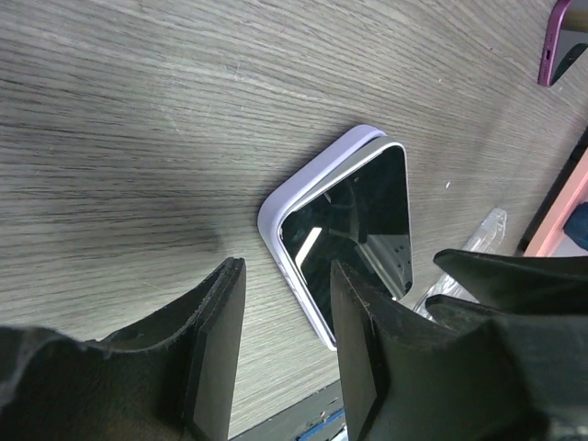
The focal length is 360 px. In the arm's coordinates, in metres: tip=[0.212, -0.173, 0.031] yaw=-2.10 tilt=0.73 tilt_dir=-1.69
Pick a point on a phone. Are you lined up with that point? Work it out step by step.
Phone: at (342, 210)
Going straight down, the gripper lands at: (267, 251)
Gap right in the picture ~ 0.037 m
Gap up in the picture ~ 0.010 m
Picture right, in the arm's axes = (cos(yaw), sin(yaw)) = (cos(-2.10), sin(-2.10)) = (-0.505, -0.863)
Picture up, in the arm's axes = (-sin(yaw), cos(yaw)) = (0.863, -0.505)
Move = gap right * picture right + gap up * picture up = 0.037 * (-0.505, -0.863) + 0.010 * (0.863, -0.505) = (-0.010, -0.037) m
New position = tip + move = (0.212, -0.173) + (-0.010, -0.037) = (0.202, -0.210) m
Length of the move = sqrt((-0.010)**2 + (-0.037)**2) = 0.038 m
Lined up (within 0.02 m)? 0.038 >= 0.02, so no
